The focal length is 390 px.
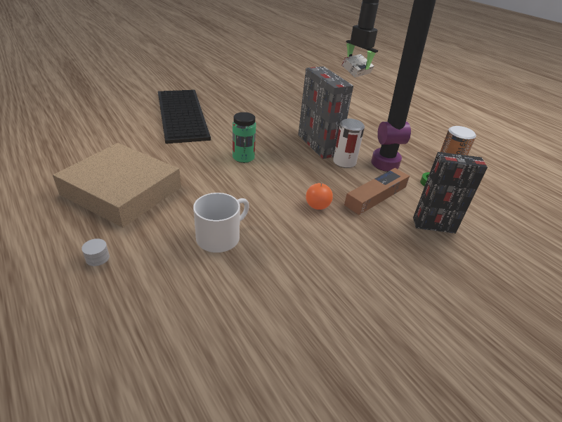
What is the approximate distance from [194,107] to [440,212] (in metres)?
0.834

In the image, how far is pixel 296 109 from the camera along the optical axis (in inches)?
53.71

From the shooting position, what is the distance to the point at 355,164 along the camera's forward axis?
1.089 metres

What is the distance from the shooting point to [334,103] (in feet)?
3.309

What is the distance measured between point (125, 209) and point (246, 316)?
35.2cm

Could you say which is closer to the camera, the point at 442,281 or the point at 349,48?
the point at 442,281

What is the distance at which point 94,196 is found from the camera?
2.669 feet

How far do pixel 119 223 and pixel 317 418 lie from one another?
0.549 meters

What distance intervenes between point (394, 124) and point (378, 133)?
0.062 meters

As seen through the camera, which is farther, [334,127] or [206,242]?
[334,127]

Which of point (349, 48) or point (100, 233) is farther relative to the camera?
point (349, 48)

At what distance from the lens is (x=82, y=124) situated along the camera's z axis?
45.76 inches

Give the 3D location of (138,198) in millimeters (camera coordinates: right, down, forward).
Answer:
(-306, -26, 832)

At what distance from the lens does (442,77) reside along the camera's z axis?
5.760 feet

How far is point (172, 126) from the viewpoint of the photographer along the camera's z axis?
3.814ft

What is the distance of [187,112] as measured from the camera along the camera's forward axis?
1238 millimetres

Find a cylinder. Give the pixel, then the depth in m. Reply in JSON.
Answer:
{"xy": [95, 252], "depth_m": 0.722}

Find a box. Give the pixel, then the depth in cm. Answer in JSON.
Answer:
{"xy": [118, 183], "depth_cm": 85.0}

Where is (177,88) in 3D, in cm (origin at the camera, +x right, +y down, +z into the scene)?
(-38.3, -45.3, 142.9)

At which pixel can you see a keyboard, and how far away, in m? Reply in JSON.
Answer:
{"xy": [182, 117], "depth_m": 1.212}
